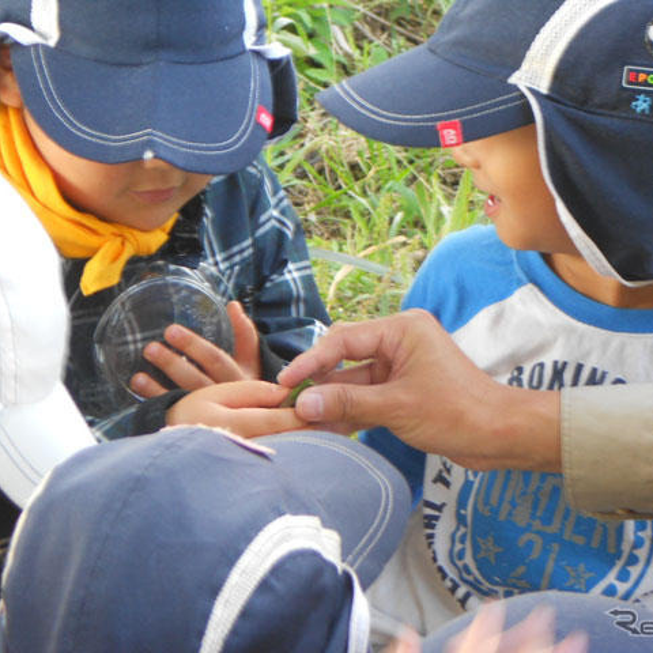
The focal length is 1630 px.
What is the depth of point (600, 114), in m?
1.05
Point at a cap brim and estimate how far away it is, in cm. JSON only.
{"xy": [150, 108], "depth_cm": 116.1}
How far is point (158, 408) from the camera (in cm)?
121.6
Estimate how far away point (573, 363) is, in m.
1.14
